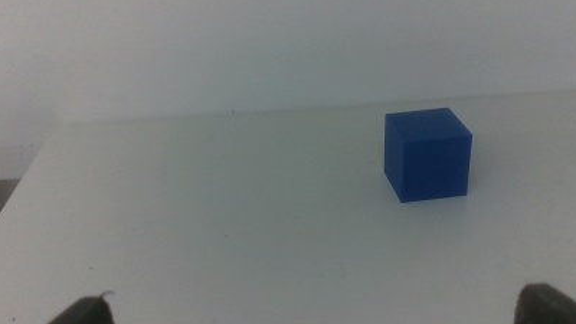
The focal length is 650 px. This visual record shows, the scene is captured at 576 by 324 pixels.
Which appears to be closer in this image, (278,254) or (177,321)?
(177,321)

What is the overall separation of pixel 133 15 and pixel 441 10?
0.904 feet

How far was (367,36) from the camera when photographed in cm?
60.0

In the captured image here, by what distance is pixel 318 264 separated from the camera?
41.4cm

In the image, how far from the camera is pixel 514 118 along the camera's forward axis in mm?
592

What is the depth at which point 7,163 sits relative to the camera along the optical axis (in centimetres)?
64.1

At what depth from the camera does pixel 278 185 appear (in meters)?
0.51

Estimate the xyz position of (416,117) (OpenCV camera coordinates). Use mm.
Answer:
(96, -33, 486)

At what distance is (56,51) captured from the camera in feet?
1.94

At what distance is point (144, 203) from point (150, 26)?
0.18 meters

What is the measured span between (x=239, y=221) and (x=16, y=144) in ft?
0.95

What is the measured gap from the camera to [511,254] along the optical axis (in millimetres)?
415

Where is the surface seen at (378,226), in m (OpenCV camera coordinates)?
(0.062, 0.045, 0.449)

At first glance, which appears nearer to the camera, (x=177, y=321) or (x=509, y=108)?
(x=177, y=321)

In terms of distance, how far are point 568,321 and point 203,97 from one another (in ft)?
1.77

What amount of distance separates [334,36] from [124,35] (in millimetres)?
189

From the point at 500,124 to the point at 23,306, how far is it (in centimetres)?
41.3

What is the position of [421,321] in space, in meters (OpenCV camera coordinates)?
(0.075, 0.090, 0.364)

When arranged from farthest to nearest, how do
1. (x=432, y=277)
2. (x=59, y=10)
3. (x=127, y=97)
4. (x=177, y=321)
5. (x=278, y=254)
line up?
(x=127, y=97), (x=59, y=10), (x=278, y=254), (x=432, y=277), (x=177, y=321)

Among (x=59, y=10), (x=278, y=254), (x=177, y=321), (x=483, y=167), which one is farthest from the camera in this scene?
(x=59, y=10)

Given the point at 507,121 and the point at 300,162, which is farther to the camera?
the point at 507,121

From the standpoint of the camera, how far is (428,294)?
15.14 inches

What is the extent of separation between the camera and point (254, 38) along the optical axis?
0.59 m
